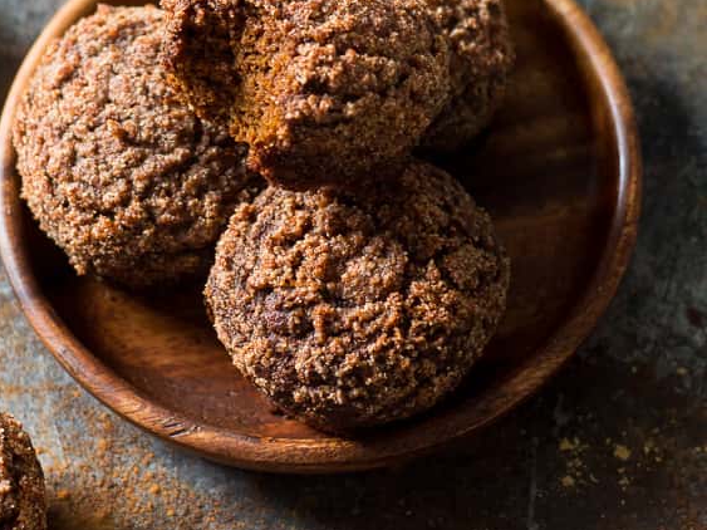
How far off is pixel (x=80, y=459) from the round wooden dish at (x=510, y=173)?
126 mm.
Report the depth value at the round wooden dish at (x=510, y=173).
543 mm.
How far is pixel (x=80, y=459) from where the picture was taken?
541 mm.
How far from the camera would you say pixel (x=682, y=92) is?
578 mm.
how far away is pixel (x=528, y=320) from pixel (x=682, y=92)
89 mm.
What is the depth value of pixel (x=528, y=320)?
522 mm.
